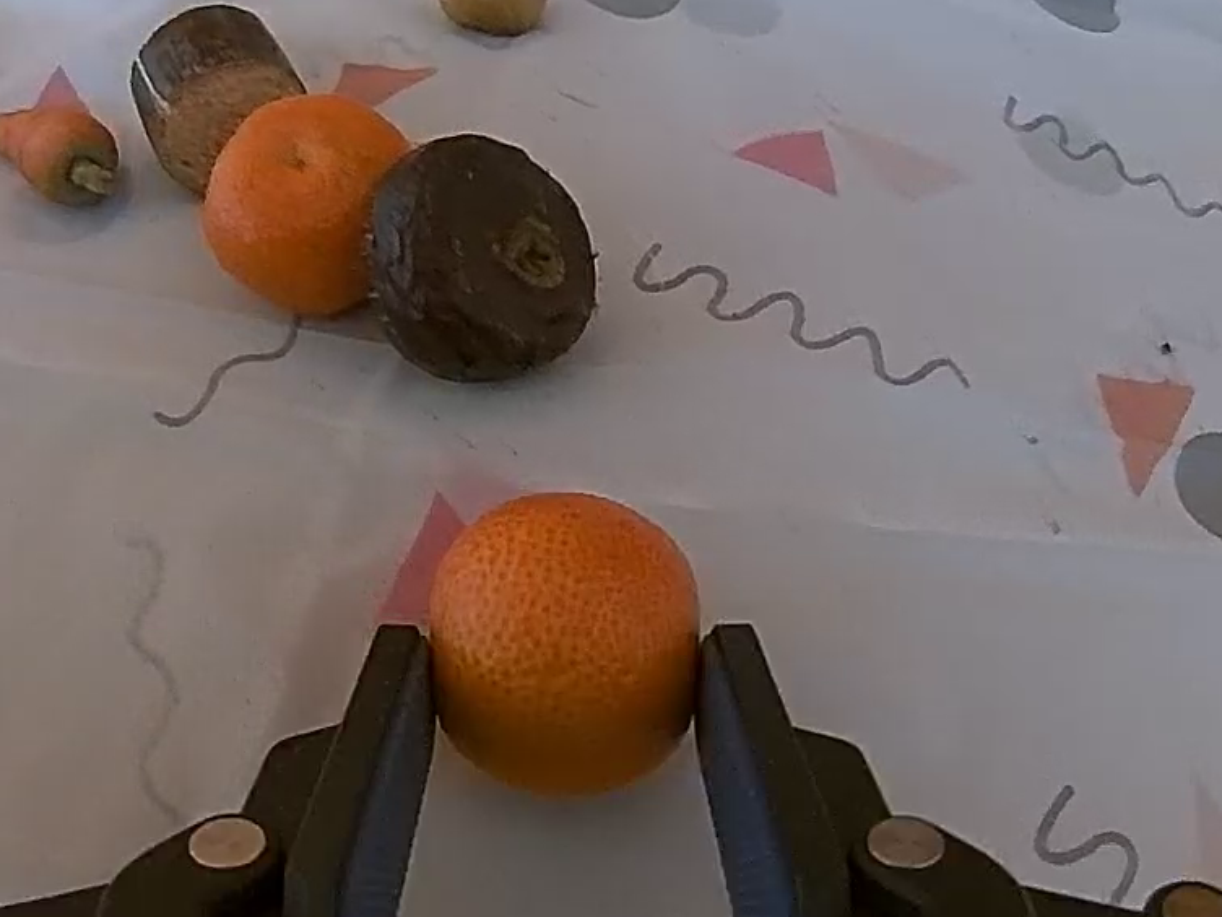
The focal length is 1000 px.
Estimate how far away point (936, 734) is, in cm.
13.5
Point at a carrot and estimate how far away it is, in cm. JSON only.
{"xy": [56, 142], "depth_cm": 18.9}
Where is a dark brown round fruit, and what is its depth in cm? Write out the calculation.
Pixel: (480, 252)
Edges: (481, 135), (481, 381)
Span in the image = 381 − 135 = 246 px
Real span ≈ 4.1 cm
Depth = focal length × real span ÷ span in the image = 1000 × 4.1 ÷ 246 = 16.7 cm
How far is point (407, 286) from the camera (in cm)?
15.8
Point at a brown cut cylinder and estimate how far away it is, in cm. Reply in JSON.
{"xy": [208, 69], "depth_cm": 18.5}
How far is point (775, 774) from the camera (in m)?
0.088
